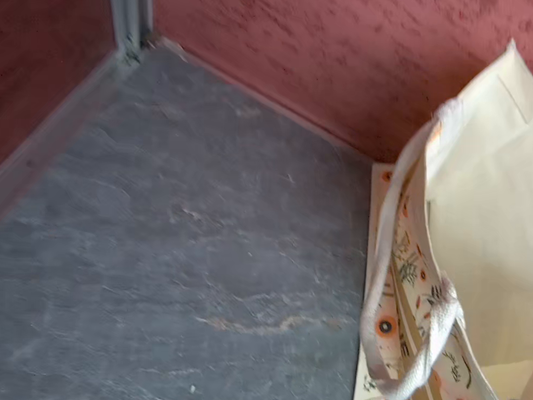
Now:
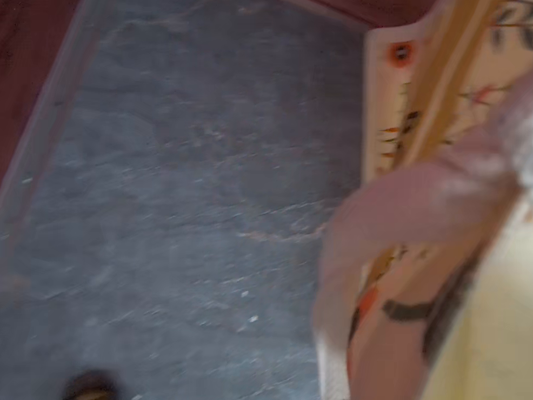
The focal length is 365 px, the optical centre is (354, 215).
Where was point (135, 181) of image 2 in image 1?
[96, 248]
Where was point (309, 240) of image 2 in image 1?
[273, 334]
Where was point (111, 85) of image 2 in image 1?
[96, 153]
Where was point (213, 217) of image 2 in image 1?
[174, 297]
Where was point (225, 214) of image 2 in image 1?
[187, 295]
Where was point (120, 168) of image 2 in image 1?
[83, 233]
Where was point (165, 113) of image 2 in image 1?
[145, 187]
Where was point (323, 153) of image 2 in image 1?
[297, 247]
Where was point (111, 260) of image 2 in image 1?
[42, 332]
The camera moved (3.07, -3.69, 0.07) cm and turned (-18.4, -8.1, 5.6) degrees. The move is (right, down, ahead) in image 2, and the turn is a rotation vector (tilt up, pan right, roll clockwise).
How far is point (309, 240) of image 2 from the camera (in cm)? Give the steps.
Same point in image 1: (273, 334)
Lens distortion: small, but non-square pixels can throw off triangulation
Depth by eye ≈ 46.0 cm
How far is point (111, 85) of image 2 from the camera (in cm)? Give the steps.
Same point in image 1: (96, 153)
Lens distortion: small, but non-square pixels can throw off triangulation
Depth by eye ≈ 42.8 cm
